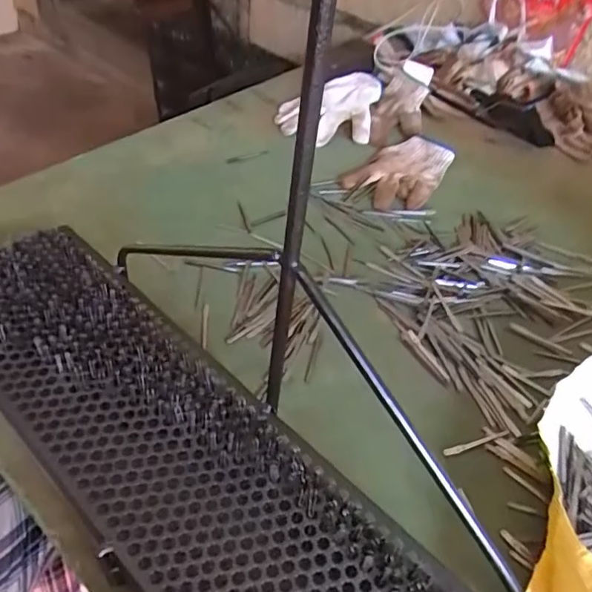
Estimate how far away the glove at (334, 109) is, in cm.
84.3
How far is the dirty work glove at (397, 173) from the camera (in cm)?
77.3
